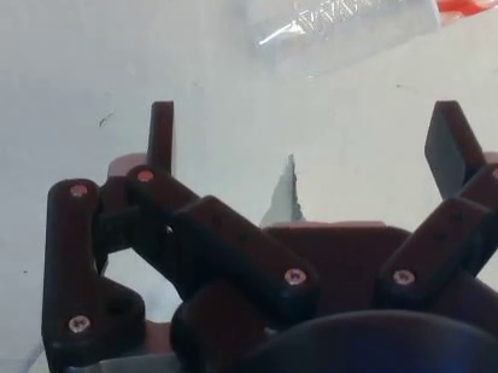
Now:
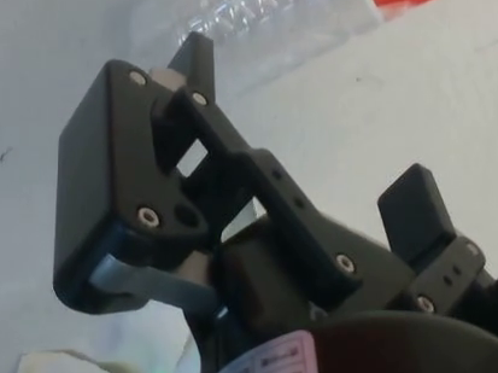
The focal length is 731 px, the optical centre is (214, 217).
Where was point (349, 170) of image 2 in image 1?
[377, 167]
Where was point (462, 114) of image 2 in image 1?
[473, 126]
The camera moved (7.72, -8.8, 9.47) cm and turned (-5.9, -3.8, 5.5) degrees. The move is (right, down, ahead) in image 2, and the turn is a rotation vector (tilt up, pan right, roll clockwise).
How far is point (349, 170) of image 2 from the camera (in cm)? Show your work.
Match in image 1: (377, 167)
Lens distortion: small
Corrected for the turn = (377, 167) rotated by (5.9, 3.8, -5.5) degrees = (422, 71)
Shift in y = 71 - 170 = -99 px
Pixels from centre = 71 - 217 = -146 px
Depth = (focal length * move down - pixels from centre * move ahead) / shift = (731 * (-8.8) - (-146) * 9.47) / (-99) = (-6432.8 - (-1382.62)) / (-99) = -5050.18 / (-99) = 51.0 cm
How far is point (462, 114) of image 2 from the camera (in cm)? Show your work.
Match in image 1: (473, 126)
Lens distortion: small
Corrected for the turn = (473, 126) rotated by (5.9, 3.8, -5.5) degrees = (521, 17)
Shift in y = 17 - 114 = -97 px
Pixels from centre = 17 - 217 = -200 px
Depth = (focal length * move down - pixels from centre * move ahead) / shift = (731 * (-8.8) - (-200) * 9.47) / (-97) = (-6432.8 - (-1894)) / (-97) = -4538.8 / (-97) = 46.8 cm
